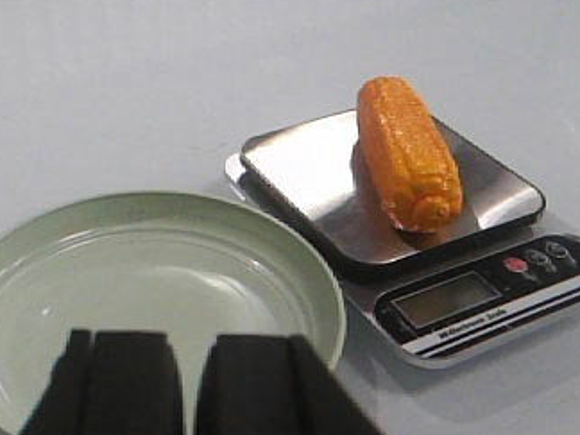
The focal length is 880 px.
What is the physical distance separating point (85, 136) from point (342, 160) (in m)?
0.195

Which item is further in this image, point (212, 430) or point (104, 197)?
point (104, 197)

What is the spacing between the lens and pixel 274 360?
0.354ft

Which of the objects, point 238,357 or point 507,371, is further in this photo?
point 507,371

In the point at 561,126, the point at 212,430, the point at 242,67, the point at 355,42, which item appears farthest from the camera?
the point at 355,42

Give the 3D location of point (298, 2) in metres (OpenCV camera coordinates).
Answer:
(0.007, -0.202, 0.825)

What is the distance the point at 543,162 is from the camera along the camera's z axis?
62.2 centimetres

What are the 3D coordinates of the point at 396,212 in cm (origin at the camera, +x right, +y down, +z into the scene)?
(5.5, -0.3, 46.9)

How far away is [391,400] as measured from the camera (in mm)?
436

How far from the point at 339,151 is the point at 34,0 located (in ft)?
1.344

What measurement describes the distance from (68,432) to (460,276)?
40.3 centimetres

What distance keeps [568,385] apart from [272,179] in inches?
7.37

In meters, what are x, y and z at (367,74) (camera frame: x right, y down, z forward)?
(0.062, -0.115, 0.714)

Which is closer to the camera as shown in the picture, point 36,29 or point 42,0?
point 36,29

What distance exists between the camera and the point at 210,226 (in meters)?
0.506

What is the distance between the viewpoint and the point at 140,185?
567mm

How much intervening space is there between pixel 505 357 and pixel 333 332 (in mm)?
97

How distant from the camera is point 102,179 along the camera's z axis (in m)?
0.571

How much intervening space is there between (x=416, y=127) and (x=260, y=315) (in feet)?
0.448

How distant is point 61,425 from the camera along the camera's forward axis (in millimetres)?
91

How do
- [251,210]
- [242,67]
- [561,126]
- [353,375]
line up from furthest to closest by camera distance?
[242,67], [561,126], [251,210], [353,375]

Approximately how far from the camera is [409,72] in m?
0.721

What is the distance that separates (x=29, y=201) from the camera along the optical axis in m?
0.546
